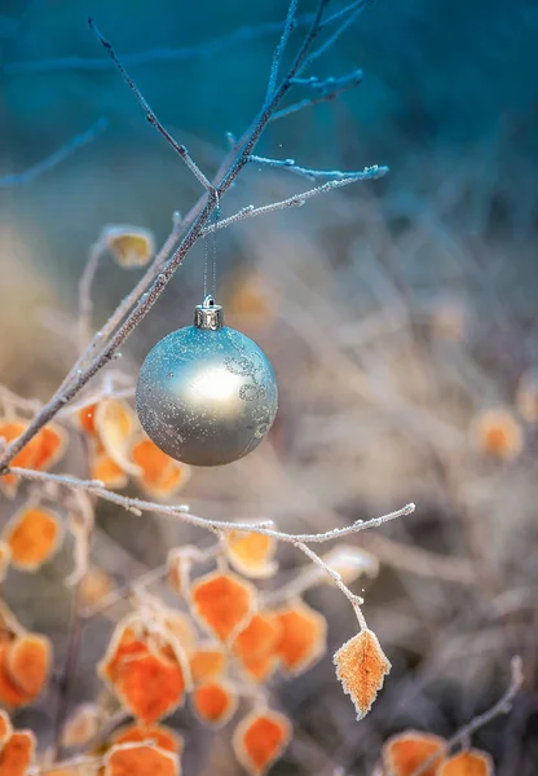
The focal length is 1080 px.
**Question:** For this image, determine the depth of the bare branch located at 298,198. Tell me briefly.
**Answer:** 44.8 centimetres from the camera.

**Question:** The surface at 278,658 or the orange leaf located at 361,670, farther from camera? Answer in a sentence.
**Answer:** The more distant is the surface at 278,658.

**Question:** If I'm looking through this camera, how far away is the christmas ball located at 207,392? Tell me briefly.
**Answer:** Approximately 46.5 centimetres.

